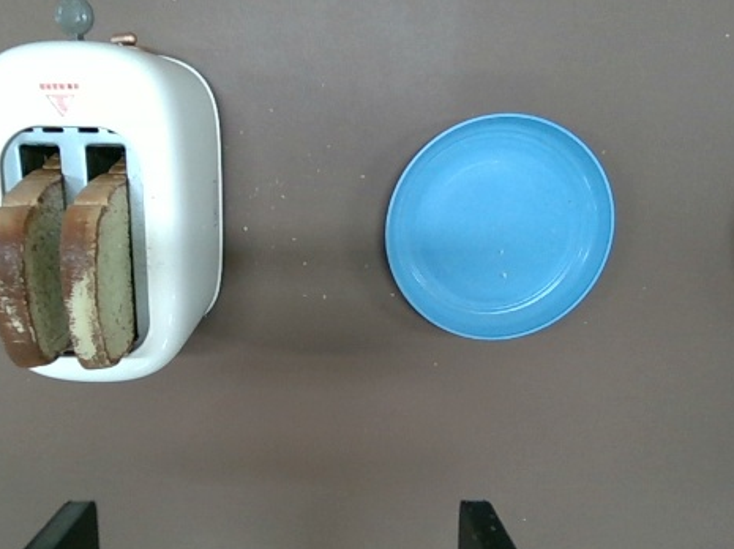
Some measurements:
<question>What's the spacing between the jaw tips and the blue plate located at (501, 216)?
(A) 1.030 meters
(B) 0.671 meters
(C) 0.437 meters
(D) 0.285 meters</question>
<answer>(C)</answer>
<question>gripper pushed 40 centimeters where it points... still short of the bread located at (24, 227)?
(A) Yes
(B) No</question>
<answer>(B)</answer>
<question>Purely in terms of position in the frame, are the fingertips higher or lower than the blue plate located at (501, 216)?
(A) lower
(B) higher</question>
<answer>(A)</answer>
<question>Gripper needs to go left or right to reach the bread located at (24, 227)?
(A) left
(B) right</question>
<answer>(A)</answer>
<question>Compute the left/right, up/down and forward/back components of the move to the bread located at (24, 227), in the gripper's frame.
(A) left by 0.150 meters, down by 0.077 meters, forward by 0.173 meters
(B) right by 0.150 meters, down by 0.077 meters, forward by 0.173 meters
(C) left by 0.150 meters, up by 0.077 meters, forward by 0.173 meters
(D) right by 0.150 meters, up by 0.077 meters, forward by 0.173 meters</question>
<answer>(C)</answer>
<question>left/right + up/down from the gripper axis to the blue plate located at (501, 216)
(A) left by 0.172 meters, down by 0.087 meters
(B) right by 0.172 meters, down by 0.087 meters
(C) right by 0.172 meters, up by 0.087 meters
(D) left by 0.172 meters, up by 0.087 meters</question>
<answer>(C)</answer>
